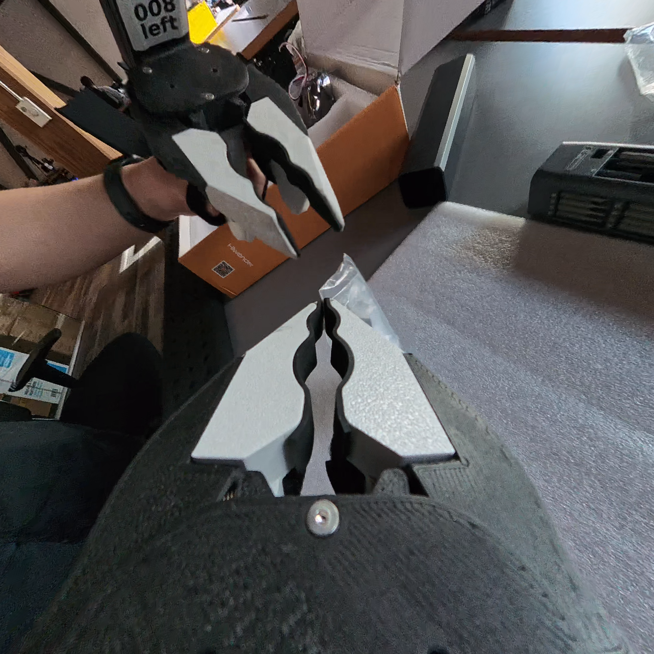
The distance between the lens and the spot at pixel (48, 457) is 380 mm.
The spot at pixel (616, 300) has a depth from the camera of 168 mm.
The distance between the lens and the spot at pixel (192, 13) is 2022 mm.
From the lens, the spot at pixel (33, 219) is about 257 mm away.
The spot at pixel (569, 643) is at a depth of 37 mm.
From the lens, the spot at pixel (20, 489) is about 340 mm away.
